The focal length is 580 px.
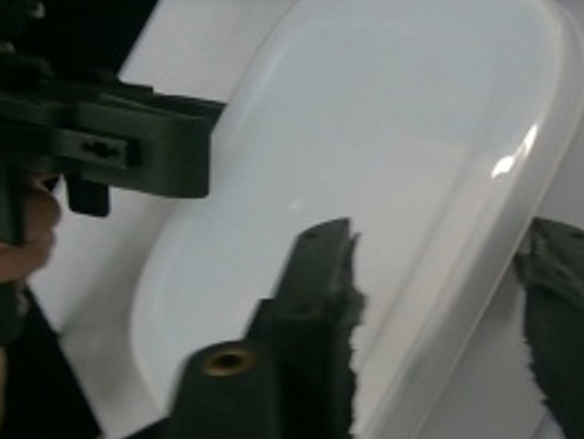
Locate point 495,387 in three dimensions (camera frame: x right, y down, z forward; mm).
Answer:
(39, 32, 105)

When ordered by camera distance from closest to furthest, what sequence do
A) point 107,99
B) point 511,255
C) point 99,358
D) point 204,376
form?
point 204,376 < point 511,255 < point 107,99 < point 99,358

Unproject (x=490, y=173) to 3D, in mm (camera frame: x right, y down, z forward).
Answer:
(36, -9, 101)

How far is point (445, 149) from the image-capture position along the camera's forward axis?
0.327 feet

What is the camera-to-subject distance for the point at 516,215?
92 mm

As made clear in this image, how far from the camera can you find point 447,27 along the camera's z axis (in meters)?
0.115

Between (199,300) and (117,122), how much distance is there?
0.186 feet

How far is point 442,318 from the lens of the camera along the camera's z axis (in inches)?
4.08

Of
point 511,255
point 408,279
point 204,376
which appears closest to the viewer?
point 204,376

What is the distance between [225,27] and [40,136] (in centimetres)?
22.1

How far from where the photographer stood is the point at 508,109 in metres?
0.101

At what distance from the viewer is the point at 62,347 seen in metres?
0.384

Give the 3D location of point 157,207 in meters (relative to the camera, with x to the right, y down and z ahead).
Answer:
(-0.076, -0.007, 0.354)

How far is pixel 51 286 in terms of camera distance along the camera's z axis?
430 mm

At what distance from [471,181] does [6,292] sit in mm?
211

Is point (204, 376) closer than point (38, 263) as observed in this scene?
Yes

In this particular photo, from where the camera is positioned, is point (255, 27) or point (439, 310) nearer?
point (439, 310)

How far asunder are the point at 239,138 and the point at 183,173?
0.076 ft

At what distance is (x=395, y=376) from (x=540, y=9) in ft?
0.240

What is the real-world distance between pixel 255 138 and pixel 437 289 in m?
0.093

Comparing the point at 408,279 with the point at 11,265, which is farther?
the point at 11,265

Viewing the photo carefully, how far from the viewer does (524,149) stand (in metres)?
0.105

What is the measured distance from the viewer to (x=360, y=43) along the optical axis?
0.148m
